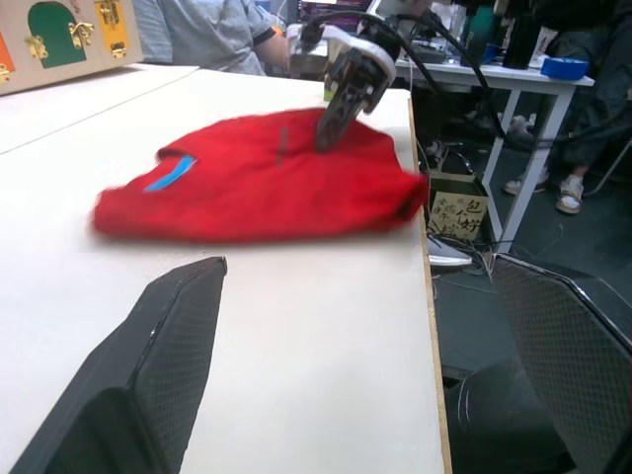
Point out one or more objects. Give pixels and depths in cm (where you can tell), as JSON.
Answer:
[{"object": "white desk", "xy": [493, 74]}, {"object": "seated person", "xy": [213, 34], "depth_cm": 90.6}]

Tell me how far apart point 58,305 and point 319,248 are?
5.83 inches

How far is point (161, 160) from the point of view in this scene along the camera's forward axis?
0.353 metres

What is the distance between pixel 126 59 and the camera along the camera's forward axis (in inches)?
25.26

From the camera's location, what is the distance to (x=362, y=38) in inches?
13.41

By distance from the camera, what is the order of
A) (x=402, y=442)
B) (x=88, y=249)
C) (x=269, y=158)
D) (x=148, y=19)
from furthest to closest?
1. (x=148, y=19)
2. (x=269, y=158)
3. (x=88, y=249)
4. (x=402, y=442)

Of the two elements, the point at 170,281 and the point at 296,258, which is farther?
the point at 296,258

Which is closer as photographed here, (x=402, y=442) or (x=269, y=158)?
(x=402, y=442)

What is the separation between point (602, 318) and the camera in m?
0.064

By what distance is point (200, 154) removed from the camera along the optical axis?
13.36 inches

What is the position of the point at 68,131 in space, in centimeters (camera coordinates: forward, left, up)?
(42.4, 26.9, 11.4)

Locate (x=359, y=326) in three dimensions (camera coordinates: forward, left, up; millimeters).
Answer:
(203, -24, -47)

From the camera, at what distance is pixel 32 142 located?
38.9 centimetres

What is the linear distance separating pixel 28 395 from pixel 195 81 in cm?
66.7

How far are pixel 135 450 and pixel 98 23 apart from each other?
693mm

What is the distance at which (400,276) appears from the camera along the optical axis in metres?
0.242

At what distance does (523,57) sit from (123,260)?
1.321 metres

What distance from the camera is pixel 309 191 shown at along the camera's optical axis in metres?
0.299
